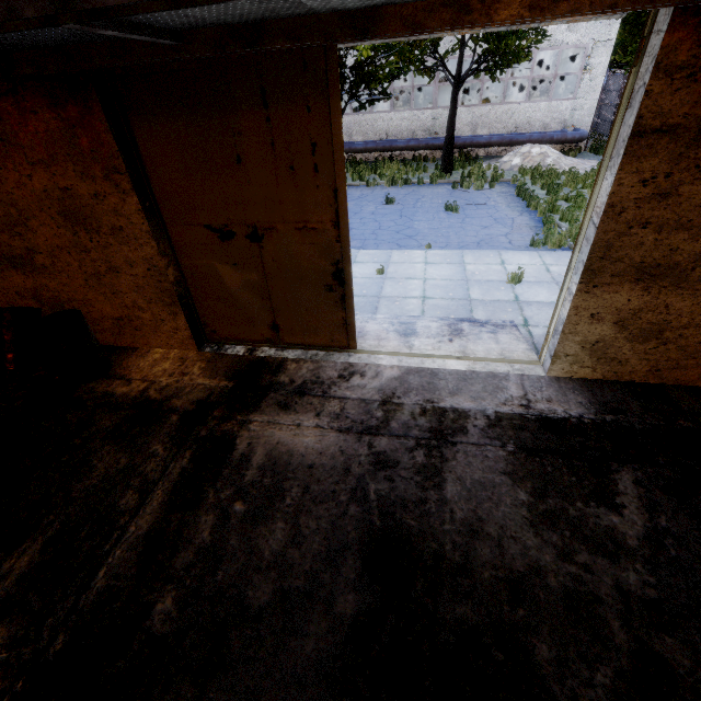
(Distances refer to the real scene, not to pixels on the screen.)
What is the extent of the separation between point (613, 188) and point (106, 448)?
6540 mm

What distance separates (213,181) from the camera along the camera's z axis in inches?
181

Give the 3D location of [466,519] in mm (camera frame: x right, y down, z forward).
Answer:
(1137, 1665, 3449)

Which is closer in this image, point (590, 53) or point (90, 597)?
point (90, 597)

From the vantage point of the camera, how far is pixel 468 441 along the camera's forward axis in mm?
4195

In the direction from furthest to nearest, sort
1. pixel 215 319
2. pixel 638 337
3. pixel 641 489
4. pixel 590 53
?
pixel 590 53 → pixel 215 319 → pixel 638 337 → pixel 641 489

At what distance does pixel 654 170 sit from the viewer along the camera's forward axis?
3418 millimetres

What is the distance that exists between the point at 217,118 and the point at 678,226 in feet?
17.1

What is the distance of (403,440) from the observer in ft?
14.0

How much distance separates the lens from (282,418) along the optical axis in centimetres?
469

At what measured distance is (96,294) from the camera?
18.9ft

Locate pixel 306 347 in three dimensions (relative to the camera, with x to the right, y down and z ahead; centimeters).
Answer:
(-75, -5, 595)

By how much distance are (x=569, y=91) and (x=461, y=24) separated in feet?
97.8

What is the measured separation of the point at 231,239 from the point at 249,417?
2552mm

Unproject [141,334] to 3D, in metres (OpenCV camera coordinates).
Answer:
(-3.64, -0.28, 6.12)

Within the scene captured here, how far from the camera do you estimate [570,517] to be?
340 centimetres

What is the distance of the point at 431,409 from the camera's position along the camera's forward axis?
15.3 ft

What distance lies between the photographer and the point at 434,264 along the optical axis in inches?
371

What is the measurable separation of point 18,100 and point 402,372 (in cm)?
589

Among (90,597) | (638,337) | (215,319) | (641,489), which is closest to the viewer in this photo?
(90,597)

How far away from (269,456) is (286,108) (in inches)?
158

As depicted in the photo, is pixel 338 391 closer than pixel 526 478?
No

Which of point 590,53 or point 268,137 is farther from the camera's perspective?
point 590,53
